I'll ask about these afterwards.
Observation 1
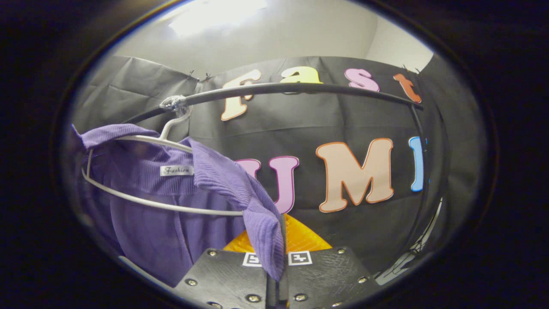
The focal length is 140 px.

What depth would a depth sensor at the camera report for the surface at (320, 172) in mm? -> About 487 millimetres from the camera.
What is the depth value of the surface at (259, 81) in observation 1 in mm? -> Somewhere near 659 millimetres.
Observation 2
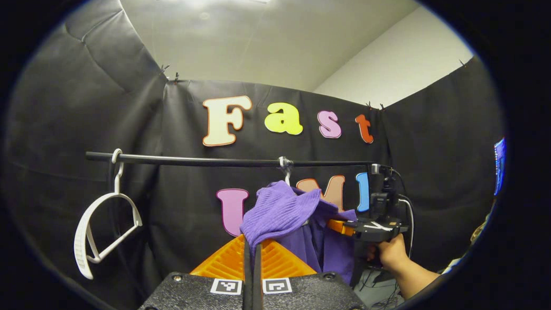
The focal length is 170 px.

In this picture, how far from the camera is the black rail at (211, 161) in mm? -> It's 292 millimetres away.
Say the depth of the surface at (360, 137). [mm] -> 1070 millimetres or so.
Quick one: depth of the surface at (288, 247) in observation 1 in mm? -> 78 millimetres or so.
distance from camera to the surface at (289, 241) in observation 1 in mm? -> 86 millimetres.
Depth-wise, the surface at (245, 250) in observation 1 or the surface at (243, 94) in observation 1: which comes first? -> It looks like the surface at (245, 250) in observation 1 is nearer.
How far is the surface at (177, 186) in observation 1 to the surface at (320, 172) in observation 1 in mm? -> They're about 451 millimetres apart.
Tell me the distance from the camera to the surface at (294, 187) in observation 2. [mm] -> It's 781 millimetres away.
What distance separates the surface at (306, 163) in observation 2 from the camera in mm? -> Somewhere near 422 millimetres.
